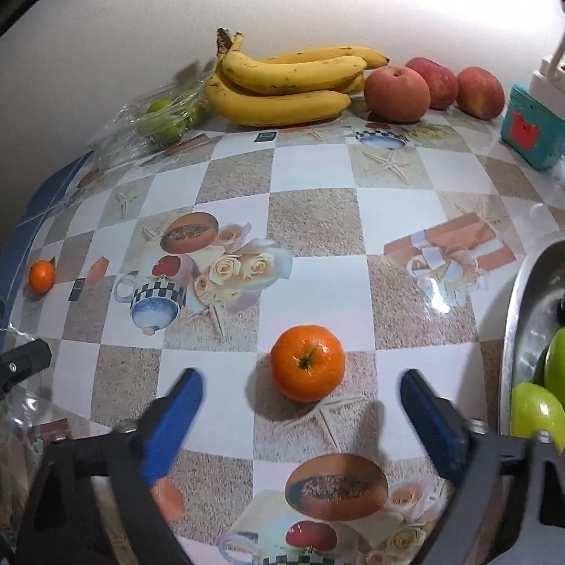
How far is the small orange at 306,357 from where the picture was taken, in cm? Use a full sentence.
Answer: The distance from the camera to the small orange at 306,357 is 11.5 cm.
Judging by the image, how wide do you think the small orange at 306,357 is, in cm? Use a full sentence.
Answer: The real-world width of the small orange at 306,357 is close to 3.4 cm.
